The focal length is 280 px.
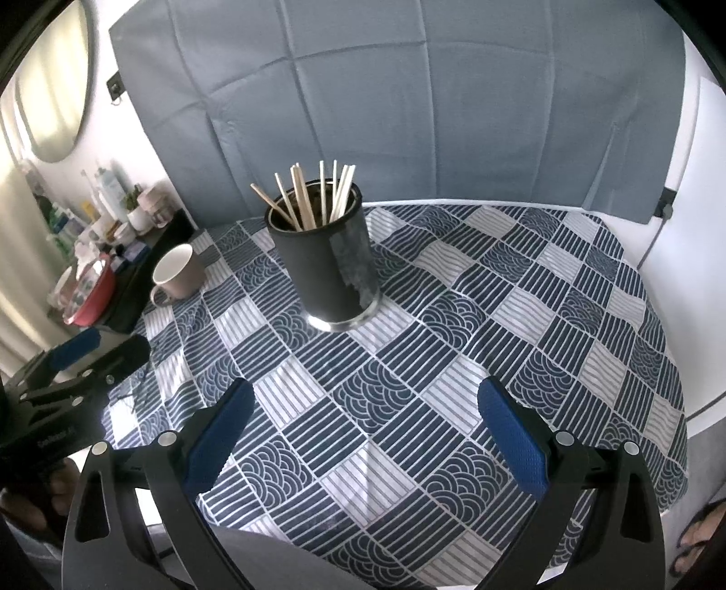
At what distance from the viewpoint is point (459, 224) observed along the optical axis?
468 mm

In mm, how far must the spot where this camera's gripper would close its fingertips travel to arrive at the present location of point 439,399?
200

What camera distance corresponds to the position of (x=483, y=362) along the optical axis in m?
0.309

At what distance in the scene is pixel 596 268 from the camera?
1.180 ft

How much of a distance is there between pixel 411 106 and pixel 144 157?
0.601 meters

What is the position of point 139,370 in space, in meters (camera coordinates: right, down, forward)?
(-0.403, 0.125, 0.377)

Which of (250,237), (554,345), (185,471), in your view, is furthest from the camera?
(250,237)

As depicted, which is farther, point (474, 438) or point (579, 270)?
point (579, 270)

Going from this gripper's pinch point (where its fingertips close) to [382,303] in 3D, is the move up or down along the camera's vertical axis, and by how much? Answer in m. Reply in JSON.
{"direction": "up", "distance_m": 0.034}

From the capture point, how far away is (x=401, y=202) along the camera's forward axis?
1.707 feet

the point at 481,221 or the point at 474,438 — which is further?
the point at 481,221

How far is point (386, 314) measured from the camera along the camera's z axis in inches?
14.81

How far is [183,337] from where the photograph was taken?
0.406 m

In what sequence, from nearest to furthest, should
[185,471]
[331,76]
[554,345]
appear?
1. [185,471]
2. [554,345]
3. [331,76]

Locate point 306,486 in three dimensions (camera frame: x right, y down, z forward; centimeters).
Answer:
(-6.1, 20.1, 25.2)

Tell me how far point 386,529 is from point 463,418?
5.83 inches

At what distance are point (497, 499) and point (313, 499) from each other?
195mm

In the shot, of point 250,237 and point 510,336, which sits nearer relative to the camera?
point 510,336

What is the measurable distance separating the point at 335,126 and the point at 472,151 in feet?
0.785

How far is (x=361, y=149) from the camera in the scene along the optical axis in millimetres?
437

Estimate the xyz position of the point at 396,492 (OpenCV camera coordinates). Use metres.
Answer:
(0.035, 0.197, 0.238)

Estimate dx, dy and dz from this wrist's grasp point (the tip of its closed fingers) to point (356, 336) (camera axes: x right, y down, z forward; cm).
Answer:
(-0.8, 0.8, 23.4)

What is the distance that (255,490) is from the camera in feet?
0.825

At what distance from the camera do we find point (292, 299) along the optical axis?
1.368 ft

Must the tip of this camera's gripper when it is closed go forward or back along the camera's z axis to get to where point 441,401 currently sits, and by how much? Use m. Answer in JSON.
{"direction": "forward", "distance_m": 0.163}

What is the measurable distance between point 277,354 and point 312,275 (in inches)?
5.28

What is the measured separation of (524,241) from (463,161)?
17.7cm
